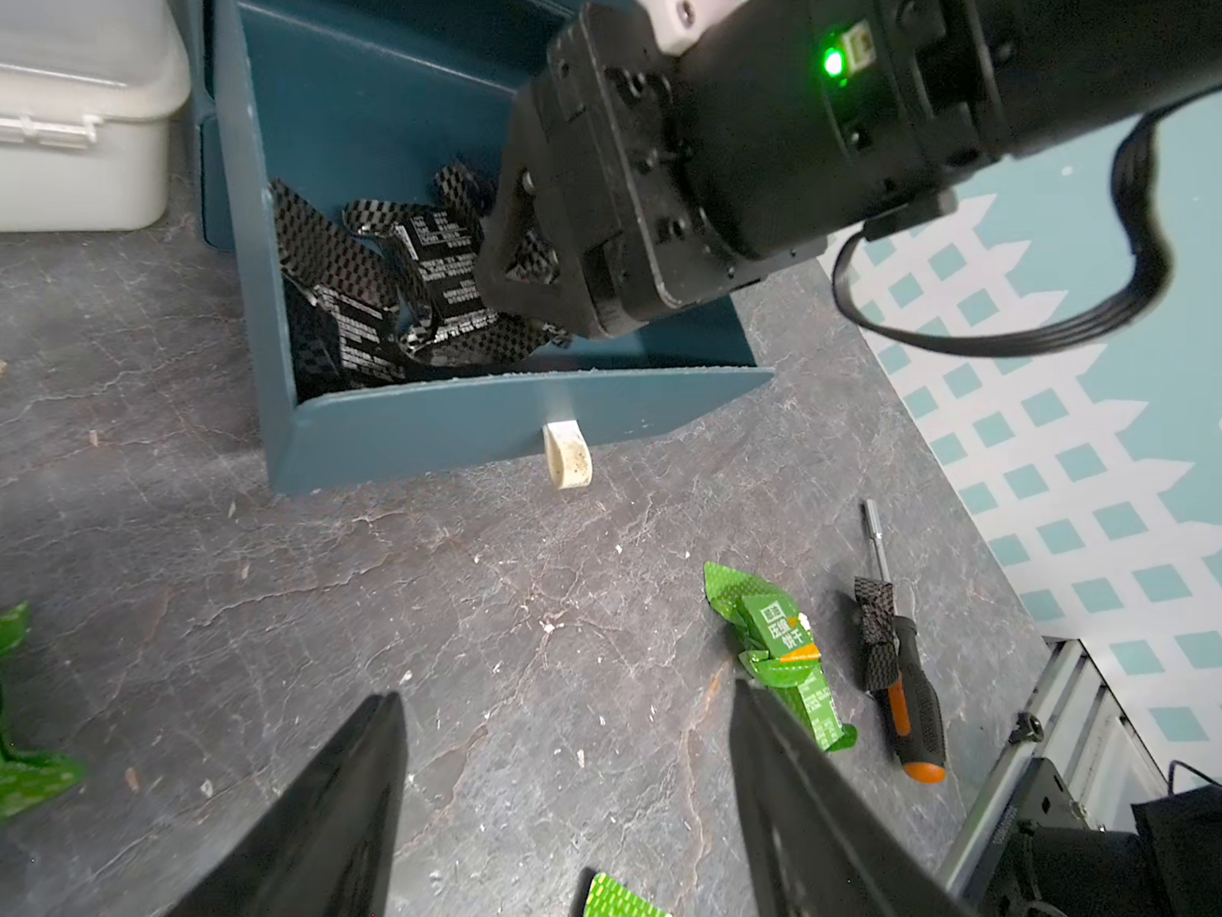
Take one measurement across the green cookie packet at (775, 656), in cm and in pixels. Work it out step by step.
Real size ~ 4.2 cm
Endpoints: (748, 671), (813, 637)
Size in pixels = sqrt((813 - 748)**2 + (671 - 637)**2) = 73 px
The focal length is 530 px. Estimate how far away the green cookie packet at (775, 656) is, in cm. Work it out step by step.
Distance from the camera = focal length * real size / size in pixels = 530 * 4.2 / 73 = 30.5 cm
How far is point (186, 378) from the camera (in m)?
0.228
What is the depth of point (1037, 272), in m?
0.551
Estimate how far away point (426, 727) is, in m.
0.217
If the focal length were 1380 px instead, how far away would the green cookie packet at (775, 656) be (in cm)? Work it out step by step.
Distance from the camera = focal length * real size / size in pixels = 1380 * 4.2 / 73 = 79.4 cm
